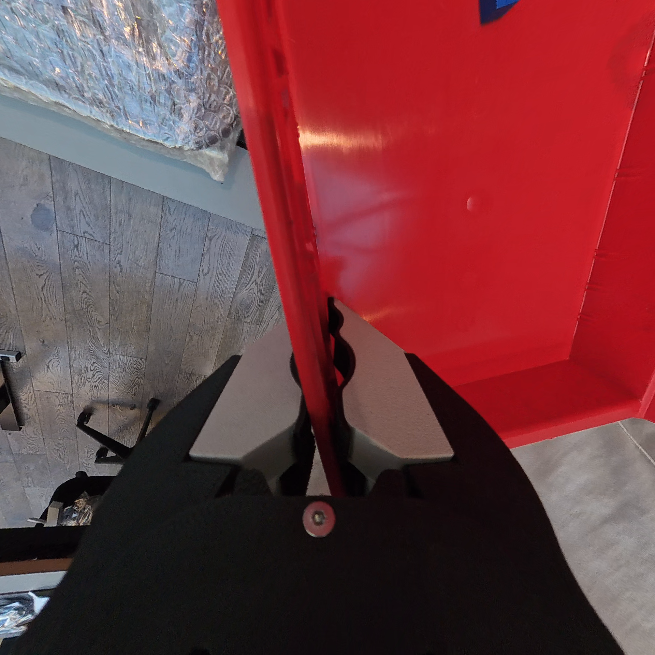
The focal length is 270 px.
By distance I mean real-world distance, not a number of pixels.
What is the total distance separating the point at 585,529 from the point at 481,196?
292mm

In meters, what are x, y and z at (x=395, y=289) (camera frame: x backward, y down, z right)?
(-0.170, -0.024, 0.042)

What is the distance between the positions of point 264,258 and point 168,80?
1.107m

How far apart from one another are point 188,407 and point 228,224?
3.912 ft

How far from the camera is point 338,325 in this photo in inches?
4.62

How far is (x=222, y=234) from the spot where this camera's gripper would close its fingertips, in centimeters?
114.4

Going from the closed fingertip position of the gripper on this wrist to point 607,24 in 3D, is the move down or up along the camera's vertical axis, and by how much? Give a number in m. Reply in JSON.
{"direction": "up", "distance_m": 0.132}

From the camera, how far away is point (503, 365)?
206 mm

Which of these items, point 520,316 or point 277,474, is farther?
point 520,316

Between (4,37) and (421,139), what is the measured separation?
0.215m

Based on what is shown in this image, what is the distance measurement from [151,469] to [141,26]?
0.715ft

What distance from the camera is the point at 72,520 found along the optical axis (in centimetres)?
124.9

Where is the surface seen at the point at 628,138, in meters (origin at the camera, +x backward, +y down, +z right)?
(-0.154, -0.106, 0.169)

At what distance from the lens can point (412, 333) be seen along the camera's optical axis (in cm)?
18.4

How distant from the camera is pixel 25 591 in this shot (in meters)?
0.854

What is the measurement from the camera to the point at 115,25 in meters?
0.144

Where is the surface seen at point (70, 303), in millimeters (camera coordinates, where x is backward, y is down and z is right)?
(-1204, -105, -1125)

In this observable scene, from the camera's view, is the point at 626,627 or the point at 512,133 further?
the point at 626,627

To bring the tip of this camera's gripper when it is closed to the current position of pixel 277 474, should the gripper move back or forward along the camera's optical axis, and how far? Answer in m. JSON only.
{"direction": "back", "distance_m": 0.080}

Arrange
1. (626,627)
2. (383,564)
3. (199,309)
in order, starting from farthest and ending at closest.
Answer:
(199,309) → (626,627) → (383,564)

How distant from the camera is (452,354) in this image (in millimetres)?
196

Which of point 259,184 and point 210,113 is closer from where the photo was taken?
point 259,184

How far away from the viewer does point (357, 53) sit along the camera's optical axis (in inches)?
4.84

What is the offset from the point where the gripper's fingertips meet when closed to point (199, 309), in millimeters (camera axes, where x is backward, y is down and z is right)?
(-1179, -74, -620)

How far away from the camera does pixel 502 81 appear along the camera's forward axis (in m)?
0.135

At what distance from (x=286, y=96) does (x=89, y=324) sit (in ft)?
5.262

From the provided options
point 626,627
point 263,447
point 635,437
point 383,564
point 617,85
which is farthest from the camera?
point 626,627
